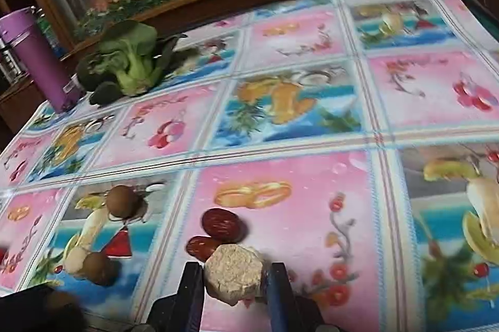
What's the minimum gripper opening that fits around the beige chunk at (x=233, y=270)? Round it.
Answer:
About 2 centimetres across.
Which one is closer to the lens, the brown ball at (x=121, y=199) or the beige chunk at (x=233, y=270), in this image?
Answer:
The beige chunk, it seems.
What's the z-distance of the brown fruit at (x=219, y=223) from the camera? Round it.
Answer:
I'd estimate 18 centimetres.
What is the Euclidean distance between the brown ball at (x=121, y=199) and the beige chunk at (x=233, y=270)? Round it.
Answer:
My estimate is 14 centimetres.
